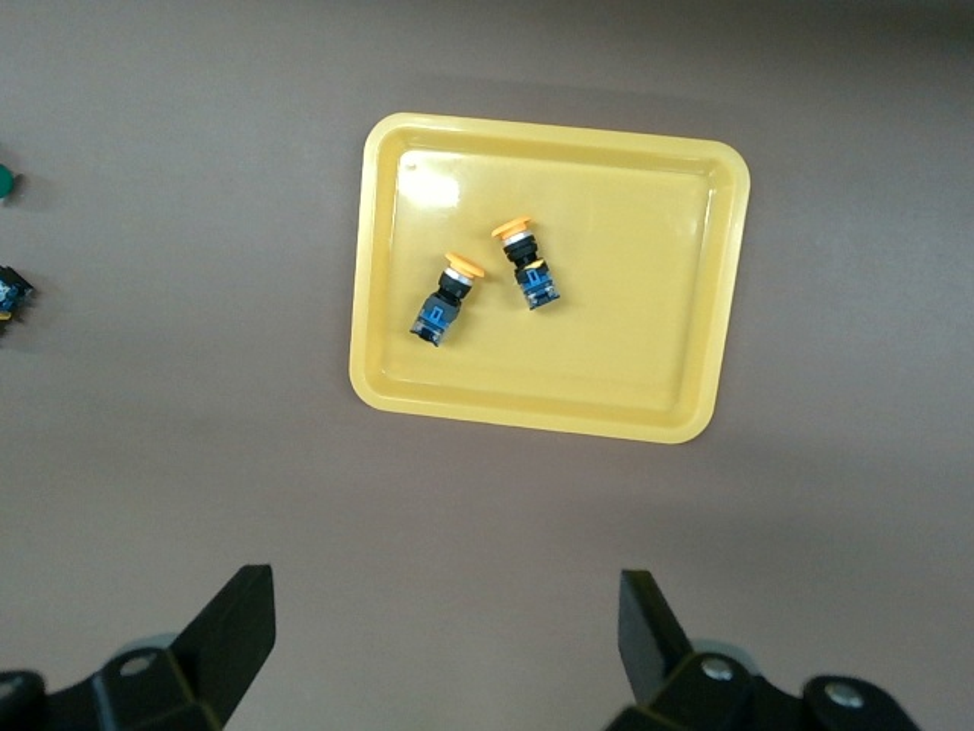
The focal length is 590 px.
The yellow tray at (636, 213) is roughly 33.3 centimeters across.
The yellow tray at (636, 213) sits 53.4 centimeters from the camera.
